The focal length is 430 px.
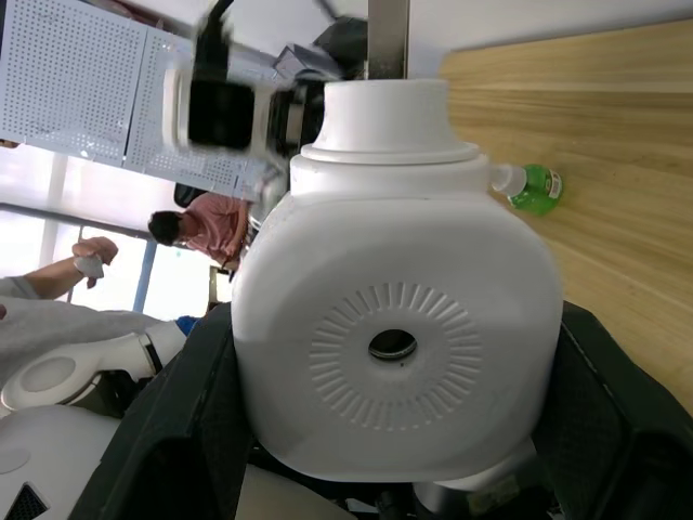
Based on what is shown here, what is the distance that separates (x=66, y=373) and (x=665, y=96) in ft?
1.669

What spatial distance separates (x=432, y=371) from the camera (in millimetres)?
74

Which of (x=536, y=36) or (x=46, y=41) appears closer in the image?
(x=536, y=36)

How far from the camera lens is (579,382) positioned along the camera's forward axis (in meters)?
0.069

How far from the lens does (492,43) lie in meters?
0.544

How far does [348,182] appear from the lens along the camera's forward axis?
0.069 meters

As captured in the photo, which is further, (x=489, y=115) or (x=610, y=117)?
(x=489, y=115)

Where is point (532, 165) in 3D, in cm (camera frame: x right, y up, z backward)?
(17.8, 9.1, -40.1)

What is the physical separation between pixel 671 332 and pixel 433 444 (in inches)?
11.51

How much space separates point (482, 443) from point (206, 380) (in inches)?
2.01

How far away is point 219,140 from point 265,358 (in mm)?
187

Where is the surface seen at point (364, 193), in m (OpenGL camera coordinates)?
(0.003, 0.011, -0.069)

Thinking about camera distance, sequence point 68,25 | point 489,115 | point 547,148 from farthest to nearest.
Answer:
point 68,25 → point 489,115 → point 547,148

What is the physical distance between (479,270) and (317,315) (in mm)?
27

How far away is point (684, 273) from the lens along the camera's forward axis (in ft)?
0.936

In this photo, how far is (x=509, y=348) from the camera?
71 mm

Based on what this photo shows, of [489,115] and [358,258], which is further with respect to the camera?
[489,115]

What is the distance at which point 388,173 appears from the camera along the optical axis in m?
0.067

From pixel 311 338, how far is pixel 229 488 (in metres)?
0.028

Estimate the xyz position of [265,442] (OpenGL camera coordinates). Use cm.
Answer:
(-1.5, -3.4, -7.9)

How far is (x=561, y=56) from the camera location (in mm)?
427

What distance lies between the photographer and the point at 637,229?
321mm

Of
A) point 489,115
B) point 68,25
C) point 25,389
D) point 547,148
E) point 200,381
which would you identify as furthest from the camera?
point 68,25
